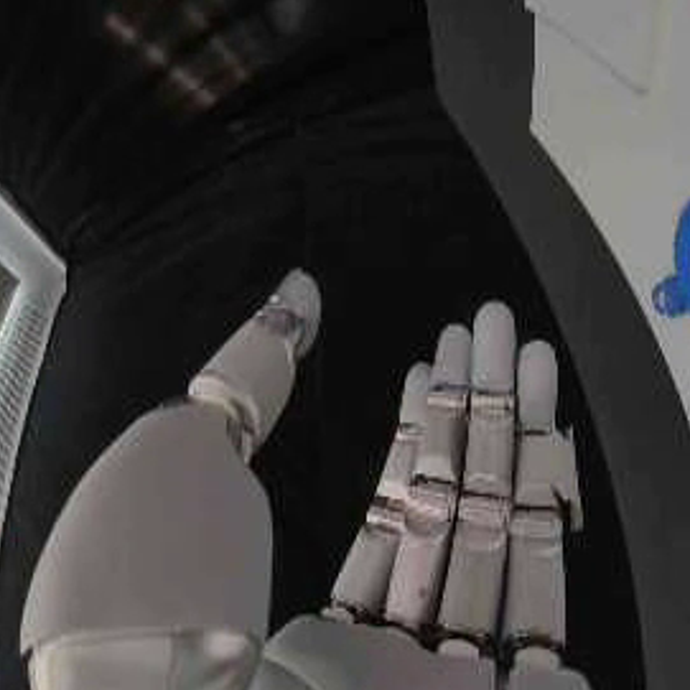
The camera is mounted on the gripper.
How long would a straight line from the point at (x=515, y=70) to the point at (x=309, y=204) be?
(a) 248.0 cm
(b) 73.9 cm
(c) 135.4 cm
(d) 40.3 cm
(b)
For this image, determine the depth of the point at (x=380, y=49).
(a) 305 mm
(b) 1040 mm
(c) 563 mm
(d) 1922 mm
(b)
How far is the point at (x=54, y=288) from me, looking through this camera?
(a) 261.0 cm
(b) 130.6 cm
(b)
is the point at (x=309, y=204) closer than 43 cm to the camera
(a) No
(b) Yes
(a)
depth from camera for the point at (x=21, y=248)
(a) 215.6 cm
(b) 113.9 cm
(b)
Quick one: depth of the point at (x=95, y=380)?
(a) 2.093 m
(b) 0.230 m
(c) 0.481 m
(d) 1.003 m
(d)
